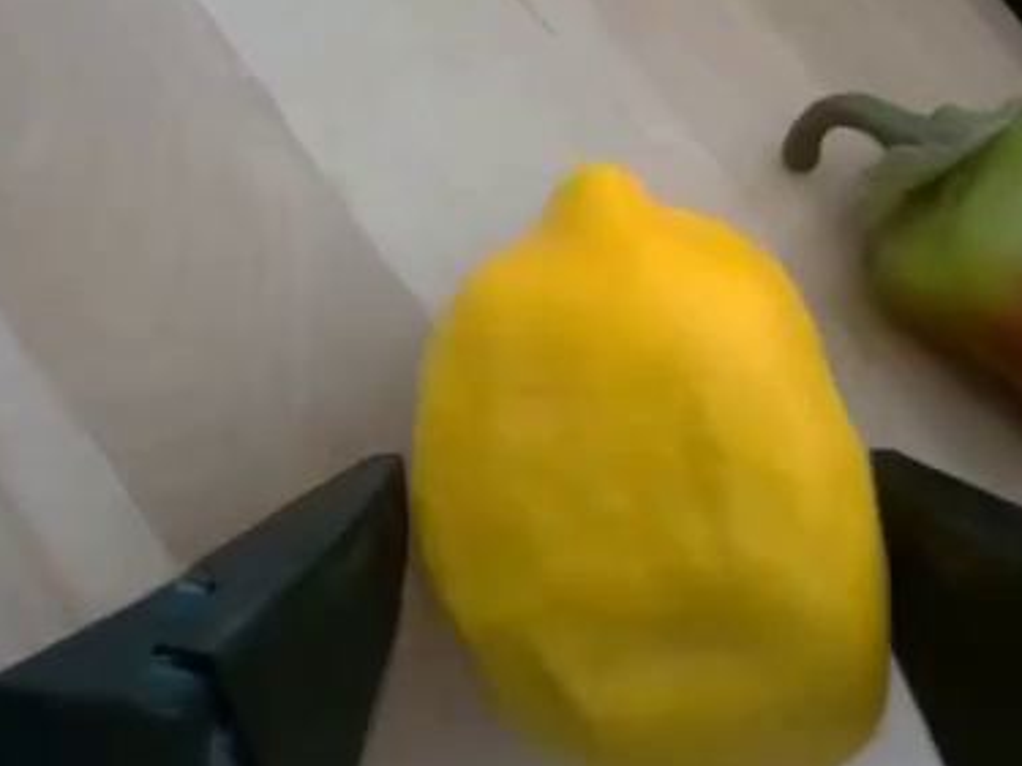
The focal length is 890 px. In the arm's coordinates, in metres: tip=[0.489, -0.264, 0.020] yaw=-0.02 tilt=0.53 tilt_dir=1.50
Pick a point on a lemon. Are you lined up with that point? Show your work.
Lemon: pixel (647, 489)
Spot straight below the gripper: (627, 498)
Gap right in the picture ≈ -0.001 m
Gap up in the picture ≈ 0.001 m
Picture right, in the arm's axes = (cos(yaw), sin(yaw)) = (cos(-0.02), sin(-0.02)) = (1.000, -0.020)
Picture up, in the arm's axes = (-sin(yaw), cos(yaw)) = (0.020, 1.000)
Move = gap right × picture right + gap up × picture up = -0.001 × (1.000, -0.020) + 0.001 × (0.020, 1.000) = (-0.001, 0.001) m
Target = tip + move = (0.489, -0.264) + (-0.001, 0.001) = (0.488, -0.263) m
Length of the move = √((-0.001)² + 0.001²) = 0.001 m
Lined up (within 0.02 m)? 0.001 < 0.02, so yes
